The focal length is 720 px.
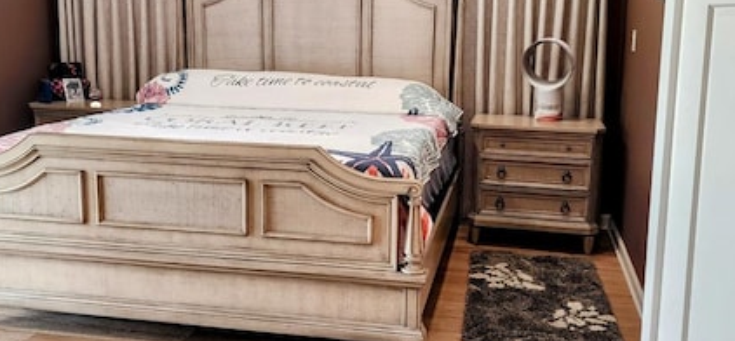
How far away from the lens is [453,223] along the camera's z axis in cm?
414

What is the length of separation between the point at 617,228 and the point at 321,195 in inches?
84.2

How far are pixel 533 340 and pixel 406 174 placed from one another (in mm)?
824

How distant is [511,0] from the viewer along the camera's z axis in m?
4.02

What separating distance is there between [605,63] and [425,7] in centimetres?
105

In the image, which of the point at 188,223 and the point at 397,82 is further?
the point at 397,82

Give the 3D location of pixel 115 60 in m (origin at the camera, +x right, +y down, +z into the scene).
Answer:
(-1.62, -0.71, 4.58)

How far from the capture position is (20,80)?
4392mm

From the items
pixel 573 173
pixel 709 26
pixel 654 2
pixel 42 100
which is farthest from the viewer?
pixel 42 100

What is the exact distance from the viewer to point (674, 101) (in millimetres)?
1231

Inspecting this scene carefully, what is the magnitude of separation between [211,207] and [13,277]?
2.81ft

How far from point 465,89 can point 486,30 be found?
0.36 metres

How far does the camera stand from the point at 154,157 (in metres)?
2.52

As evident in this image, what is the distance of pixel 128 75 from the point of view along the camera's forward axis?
4.62m

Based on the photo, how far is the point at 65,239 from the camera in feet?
8.66

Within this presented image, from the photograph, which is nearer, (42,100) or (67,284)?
(67,284)

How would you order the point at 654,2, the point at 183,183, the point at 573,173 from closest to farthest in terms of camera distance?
the point at 183,183
the point at 654,2
the point at 573,173

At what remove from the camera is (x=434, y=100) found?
3.82m

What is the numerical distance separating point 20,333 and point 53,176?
637mm

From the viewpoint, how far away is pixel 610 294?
3.22 meters

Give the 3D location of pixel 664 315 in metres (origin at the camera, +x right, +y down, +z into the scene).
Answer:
(0.52, 0.26, 1.30)

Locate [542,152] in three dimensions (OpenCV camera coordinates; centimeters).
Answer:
(90, -10, 373)

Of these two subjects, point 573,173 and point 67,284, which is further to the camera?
point 573,173
